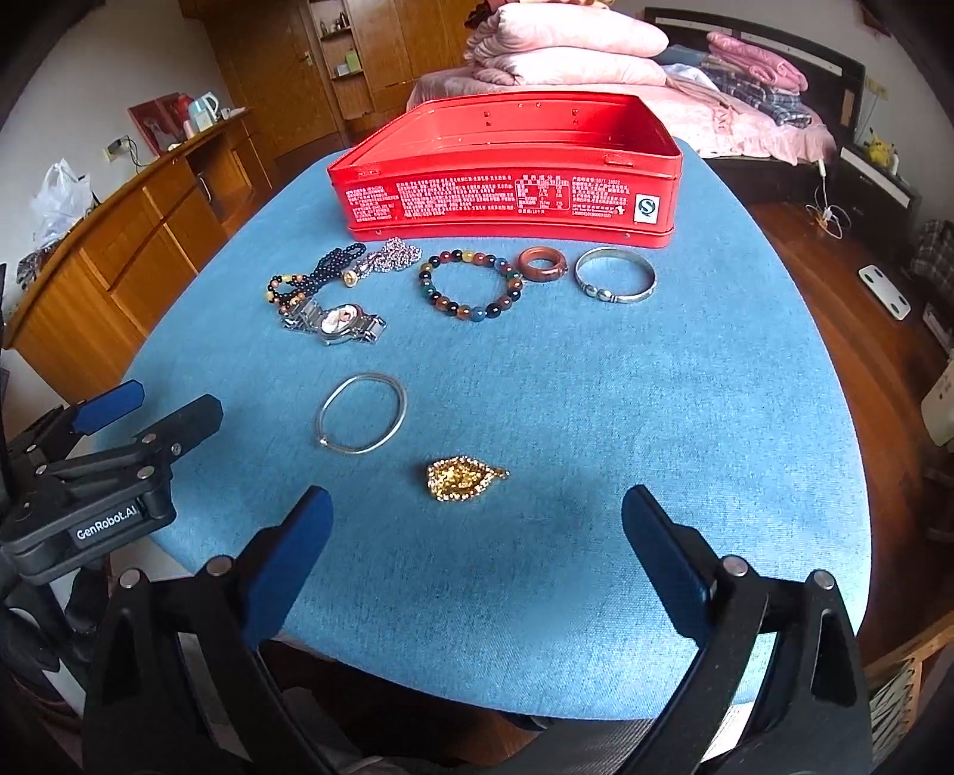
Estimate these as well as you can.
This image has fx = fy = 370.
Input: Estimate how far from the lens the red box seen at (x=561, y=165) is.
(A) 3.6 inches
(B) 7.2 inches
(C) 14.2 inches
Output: B
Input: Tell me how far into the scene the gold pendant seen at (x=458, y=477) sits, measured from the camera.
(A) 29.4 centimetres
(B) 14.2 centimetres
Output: B
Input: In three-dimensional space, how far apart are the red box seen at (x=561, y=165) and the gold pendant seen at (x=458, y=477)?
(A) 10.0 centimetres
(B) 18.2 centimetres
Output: B
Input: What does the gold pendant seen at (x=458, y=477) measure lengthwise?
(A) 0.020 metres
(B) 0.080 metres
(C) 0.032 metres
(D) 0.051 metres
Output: C
